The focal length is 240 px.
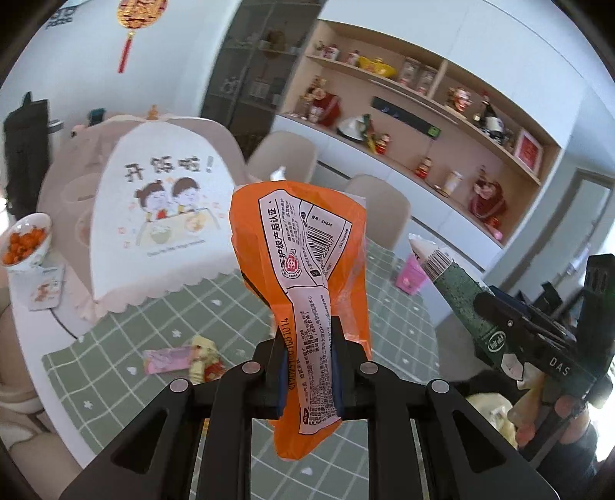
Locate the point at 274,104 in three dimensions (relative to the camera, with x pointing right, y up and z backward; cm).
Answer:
(-23.6, 109.0, -138.0)

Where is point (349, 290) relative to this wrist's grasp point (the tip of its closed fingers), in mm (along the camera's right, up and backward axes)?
(24, 17, -1)

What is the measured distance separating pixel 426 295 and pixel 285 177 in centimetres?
115.5

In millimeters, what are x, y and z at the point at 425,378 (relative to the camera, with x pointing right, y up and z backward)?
(260, -261, -428)

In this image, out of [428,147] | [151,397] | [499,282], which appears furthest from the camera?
[499,282]

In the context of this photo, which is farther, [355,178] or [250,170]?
[250,170]

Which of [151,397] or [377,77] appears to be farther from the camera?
[377,77]

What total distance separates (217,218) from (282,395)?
42.1 centimetres

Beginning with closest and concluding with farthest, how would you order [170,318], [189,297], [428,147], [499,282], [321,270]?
[321,270] < [170,318] < [189,297] < [428,147] < [499,282]

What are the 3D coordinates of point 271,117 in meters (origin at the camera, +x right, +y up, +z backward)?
(-0.256, 0.992, -1.412)

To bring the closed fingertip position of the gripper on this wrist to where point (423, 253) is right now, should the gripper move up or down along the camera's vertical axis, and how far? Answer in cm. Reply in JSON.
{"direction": "up", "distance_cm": 4.1}

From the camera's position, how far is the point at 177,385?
2.47 inches

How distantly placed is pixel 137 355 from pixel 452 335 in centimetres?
233.9

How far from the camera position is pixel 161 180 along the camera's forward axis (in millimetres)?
339

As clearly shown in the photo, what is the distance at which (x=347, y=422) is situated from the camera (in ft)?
1.022

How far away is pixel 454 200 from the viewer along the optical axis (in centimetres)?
128.2

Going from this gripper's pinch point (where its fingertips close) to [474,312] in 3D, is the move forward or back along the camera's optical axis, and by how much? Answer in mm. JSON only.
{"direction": "forward", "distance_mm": 28}

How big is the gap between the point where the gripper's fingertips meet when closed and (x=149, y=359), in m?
0.294

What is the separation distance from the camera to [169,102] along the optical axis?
1336 mm

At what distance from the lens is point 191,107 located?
1.548 metres

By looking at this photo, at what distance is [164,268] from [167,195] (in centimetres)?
12.8

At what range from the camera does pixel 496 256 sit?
1.082 metres

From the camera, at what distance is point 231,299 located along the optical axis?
41.4 centimetres

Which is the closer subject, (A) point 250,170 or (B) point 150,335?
(B) point 150,335

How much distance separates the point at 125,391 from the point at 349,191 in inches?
46.25

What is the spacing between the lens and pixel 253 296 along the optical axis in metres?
0.440

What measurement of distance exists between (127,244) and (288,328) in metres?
0.366
